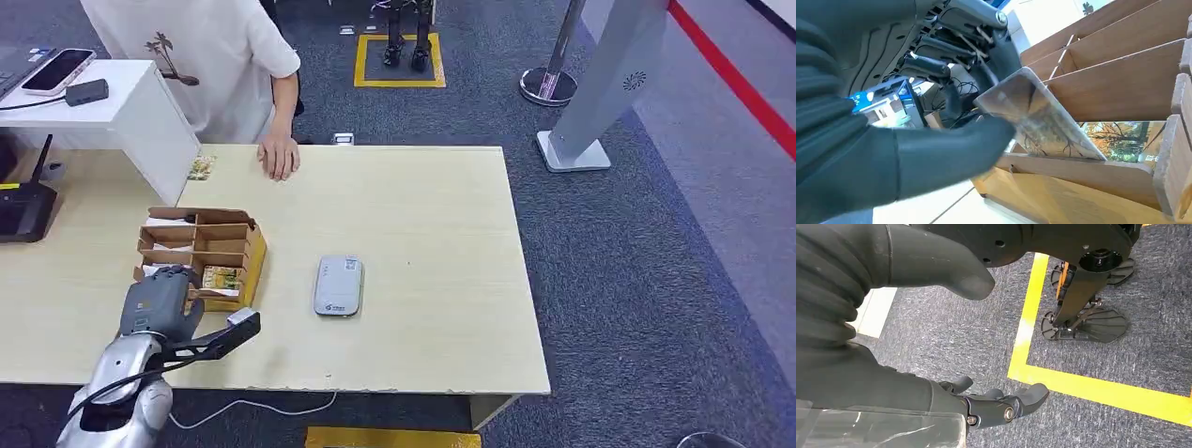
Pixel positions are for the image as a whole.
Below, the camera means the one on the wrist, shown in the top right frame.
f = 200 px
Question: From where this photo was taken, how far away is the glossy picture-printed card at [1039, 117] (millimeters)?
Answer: 95mm

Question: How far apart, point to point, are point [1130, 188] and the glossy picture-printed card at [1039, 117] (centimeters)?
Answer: 4.8cm

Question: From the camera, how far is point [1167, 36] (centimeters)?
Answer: 14.2cm

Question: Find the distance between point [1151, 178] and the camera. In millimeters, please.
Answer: 73mm

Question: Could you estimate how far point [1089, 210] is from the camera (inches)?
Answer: 4.3in

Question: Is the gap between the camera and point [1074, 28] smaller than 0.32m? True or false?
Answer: true

